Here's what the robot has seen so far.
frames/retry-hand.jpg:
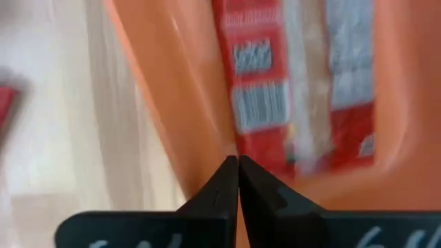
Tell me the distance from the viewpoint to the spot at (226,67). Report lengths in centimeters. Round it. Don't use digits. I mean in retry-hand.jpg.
Fifteen centimetres.
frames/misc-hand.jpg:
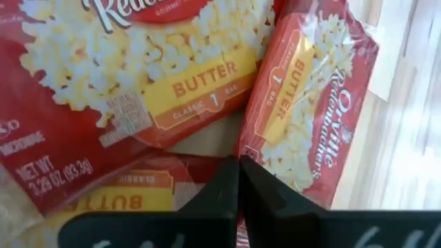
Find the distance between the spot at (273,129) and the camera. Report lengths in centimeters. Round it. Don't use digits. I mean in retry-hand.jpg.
Sixteen centimetres.
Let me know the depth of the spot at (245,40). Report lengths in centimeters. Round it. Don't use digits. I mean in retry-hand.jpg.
Fourteen centimetres.
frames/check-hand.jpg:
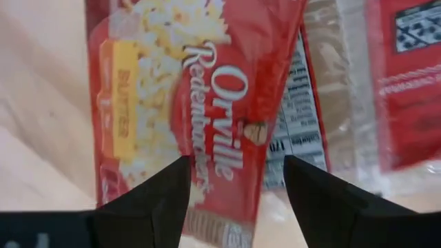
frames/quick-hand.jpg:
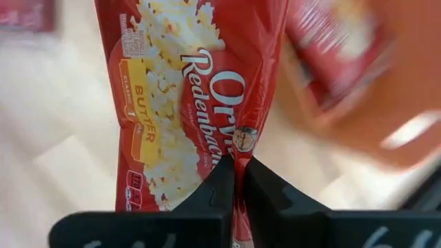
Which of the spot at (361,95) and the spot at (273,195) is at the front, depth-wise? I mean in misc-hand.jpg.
The spot at (273,195).
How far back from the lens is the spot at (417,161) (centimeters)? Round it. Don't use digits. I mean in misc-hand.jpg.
Twenty-four centimetres.
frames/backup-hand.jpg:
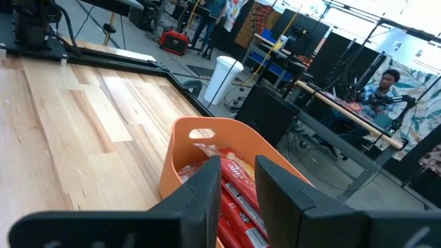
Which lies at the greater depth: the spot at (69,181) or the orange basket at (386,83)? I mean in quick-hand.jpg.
The orange basket at (386,83).
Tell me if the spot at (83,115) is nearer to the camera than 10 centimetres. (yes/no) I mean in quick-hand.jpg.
No.
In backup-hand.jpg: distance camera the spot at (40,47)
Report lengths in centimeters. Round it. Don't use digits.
Fifty-one centimetres.
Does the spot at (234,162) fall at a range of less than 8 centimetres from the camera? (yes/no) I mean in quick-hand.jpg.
No.
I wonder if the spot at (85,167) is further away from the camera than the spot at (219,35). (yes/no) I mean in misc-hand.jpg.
No.
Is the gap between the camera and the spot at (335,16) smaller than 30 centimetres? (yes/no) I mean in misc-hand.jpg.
Yes.
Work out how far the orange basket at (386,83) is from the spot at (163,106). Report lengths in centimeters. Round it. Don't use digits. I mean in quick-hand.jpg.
Twenty-nine centimetres.
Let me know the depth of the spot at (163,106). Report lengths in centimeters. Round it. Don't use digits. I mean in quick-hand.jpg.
Eleven centimetres.
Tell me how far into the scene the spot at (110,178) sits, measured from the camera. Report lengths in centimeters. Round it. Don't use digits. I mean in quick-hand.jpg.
Twenty-three centimetres.
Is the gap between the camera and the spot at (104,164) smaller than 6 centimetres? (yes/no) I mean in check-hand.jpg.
No.
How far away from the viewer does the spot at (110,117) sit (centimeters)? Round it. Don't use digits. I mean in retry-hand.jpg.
Sixteen centimetres.
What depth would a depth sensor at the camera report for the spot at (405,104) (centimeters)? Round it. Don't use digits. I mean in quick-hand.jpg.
Twenty-six centimetres.
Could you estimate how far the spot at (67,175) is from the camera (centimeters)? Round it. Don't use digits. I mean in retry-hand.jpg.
Sixteen centimetres.
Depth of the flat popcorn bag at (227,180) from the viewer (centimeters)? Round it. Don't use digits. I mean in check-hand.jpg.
Eleven centimetres.
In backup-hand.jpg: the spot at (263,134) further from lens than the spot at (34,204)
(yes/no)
Yes.
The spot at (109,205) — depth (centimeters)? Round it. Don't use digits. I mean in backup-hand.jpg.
Thirty centimetres.
